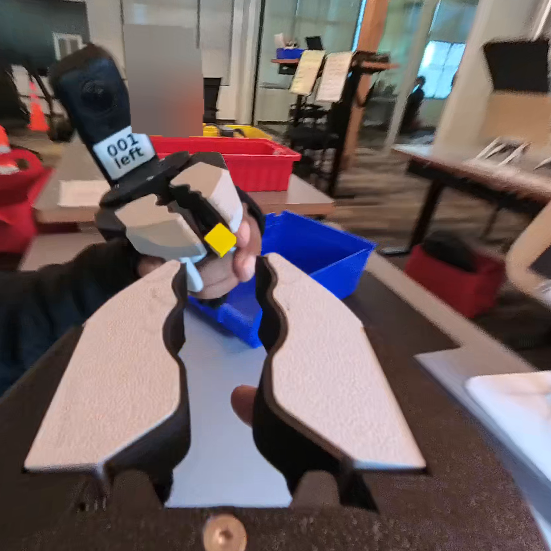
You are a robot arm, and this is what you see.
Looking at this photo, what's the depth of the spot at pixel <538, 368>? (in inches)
Roughly 70.2 in from the viewpoint.
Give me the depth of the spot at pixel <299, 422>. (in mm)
Looks like 69 mm.
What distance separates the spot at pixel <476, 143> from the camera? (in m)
Depth: 5.288 m.
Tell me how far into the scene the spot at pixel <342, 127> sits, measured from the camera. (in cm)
It's about 349.0 cm away.
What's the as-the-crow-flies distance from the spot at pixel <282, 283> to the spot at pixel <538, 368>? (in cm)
Approximately 206.7 cm.
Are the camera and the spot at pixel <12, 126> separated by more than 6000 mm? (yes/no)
No.
